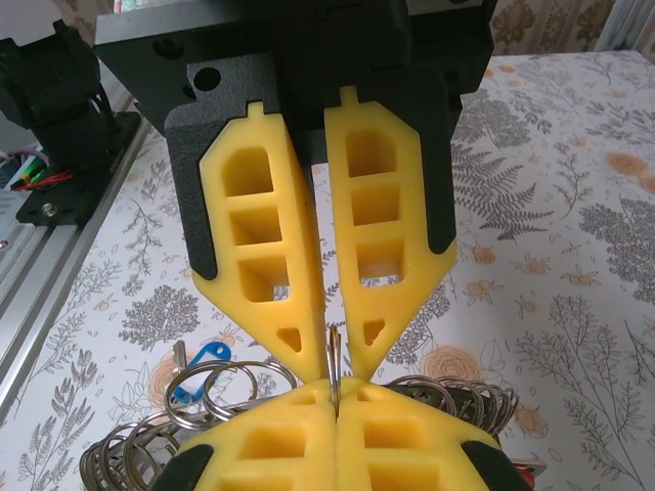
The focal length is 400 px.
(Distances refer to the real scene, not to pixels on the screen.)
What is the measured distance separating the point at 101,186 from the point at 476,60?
0.421 m

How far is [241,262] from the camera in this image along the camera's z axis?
9.4 cm

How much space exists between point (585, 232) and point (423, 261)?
345mm

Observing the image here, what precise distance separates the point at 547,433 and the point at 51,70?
19.22 inches

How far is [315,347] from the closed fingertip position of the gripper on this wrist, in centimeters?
1.3

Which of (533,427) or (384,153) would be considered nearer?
(384,153)

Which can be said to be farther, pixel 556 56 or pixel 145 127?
pixel 556 56

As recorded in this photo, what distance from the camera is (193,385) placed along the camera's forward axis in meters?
0.276

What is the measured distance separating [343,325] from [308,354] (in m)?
0.219

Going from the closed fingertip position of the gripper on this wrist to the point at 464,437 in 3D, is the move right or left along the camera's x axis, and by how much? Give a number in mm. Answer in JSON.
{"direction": "right", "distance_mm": 20}

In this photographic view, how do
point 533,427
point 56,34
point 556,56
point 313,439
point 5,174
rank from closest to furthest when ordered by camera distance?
point 313,439
point 533,427
point 56,34
point 5,174
point 556,56

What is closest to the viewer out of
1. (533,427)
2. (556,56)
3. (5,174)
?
(533,427)

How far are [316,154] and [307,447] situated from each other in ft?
0.294

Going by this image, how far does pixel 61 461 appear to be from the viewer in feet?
0.822

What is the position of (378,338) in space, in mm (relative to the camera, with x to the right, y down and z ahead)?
(11, 21, 92)

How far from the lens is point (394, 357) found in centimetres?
28.9

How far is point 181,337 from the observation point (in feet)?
1.007

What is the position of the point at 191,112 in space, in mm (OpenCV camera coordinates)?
(-32, -31, 93)

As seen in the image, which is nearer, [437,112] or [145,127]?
[437,112]

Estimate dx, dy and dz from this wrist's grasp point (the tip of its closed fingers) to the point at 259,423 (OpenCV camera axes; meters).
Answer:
(-0.014, -0.004, -0.023)

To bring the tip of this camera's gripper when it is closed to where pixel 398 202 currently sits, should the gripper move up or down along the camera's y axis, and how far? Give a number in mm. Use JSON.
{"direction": "up", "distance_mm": 46}

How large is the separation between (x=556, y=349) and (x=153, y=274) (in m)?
0.330

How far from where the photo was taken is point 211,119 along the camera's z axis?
0.092 m

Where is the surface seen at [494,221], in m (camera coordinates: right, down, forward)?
(0.155, -0.022, 0.376)

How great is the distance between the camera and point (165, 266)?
35.5 cm

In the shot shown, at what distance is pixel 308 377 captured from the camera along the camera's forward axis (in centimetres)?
9.5

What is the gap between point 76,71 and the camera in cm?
37.1
